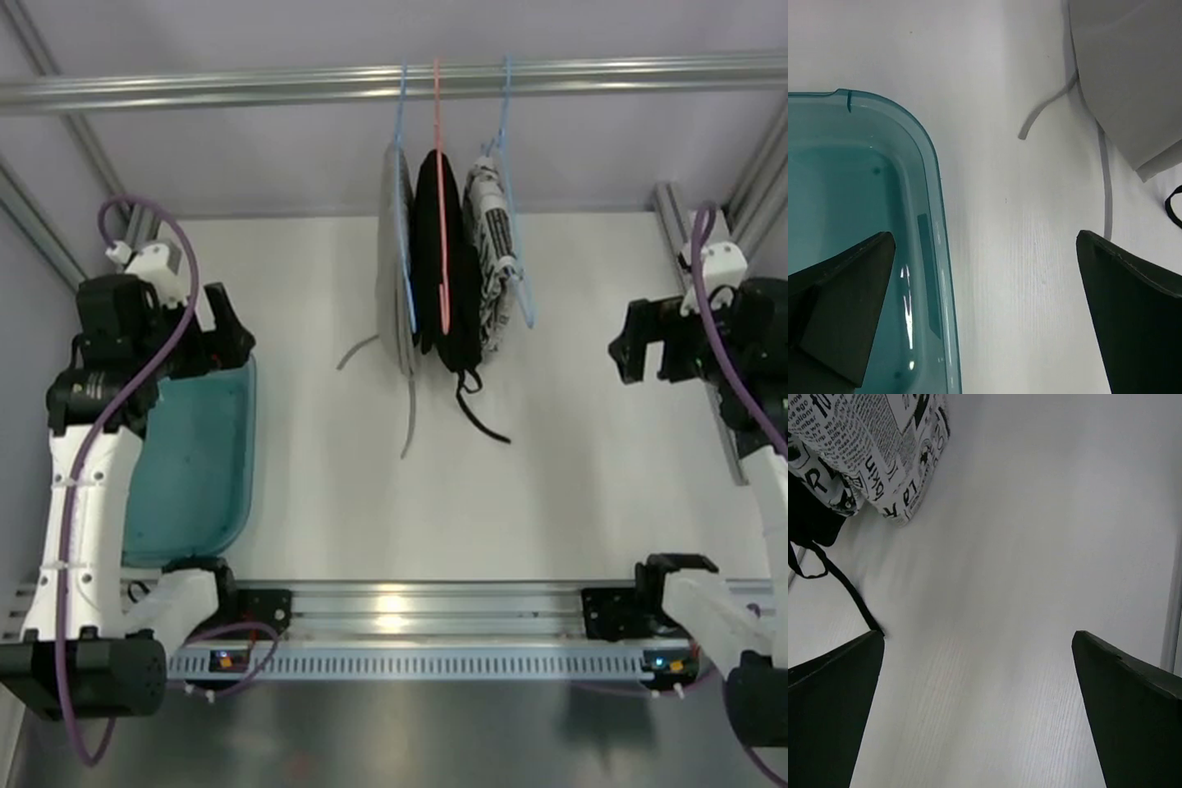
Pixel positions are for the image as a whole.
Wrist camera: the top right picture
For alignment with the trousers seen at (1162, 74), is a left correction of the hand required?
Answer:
No
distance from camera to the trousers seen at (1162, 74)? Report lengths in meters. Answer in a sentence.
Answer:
It's about 0.315 metres away.
